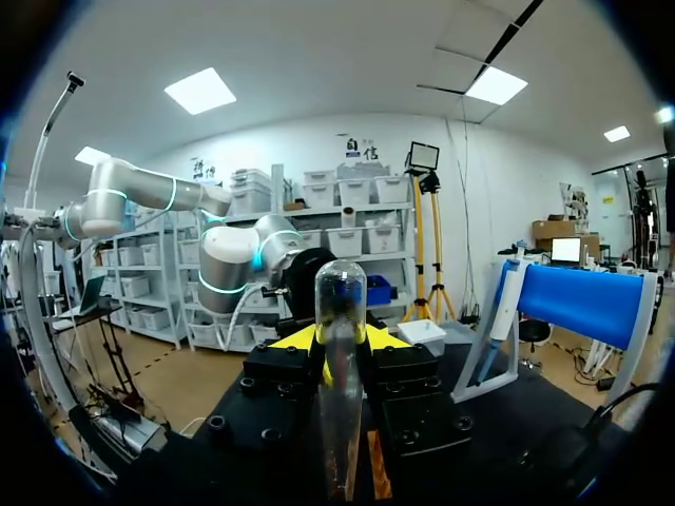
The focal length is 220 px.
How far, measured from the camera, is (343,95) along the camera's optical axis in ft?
6.496

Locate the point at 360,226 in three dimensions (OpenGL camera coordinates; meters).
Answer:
(0.170, 0.185, -2.061)

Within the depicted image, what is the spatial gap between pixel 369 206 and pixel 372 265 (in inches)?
30.37

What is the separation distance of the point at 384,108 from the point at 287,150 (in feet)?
4.116

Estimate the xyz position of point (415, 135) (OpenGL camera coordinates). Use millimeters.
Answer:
(884, 1337, -2355)

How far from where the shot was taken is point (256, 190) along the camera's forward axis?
1897 millimetres

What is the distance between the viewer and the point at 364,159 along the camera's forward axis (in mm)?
2358

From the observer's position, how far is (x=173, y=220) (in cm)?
186.6

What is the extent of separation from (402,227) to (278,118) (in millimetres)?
1937

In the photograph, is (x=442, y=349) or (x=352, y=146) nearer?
(x=442, y=349)

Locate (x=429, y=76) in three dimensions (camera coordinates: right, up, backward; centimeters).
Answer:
(86.4, 166.8, -158.9)

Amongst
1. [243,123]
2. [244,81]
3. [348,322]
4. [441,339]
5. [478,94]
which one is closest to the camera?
[348,322]

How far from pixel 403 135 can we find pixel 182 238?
2959mm

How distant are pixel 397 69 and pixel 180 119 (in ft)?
7.982

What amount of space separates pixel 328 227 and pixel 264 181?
794 millimetres

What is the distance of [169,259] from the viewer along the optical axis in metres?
2.101

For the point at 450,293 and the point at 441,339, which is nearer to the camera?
the point at 441,339

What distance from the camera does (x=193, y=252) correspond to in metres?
1.848

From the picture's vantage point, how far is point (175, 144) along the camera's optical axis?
228.0 cm

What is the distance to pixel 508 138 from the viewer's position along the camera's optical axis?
92.74 inches

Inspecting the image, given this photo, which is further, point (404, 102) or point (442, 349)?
point (404, 102)

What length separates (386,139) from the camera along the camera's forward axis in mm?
2358

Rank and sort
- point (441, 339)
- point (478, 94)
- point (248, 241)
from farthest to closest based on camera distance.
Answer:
1. point (478, 94)
2. point (441, 339)
3. point (248, 241)
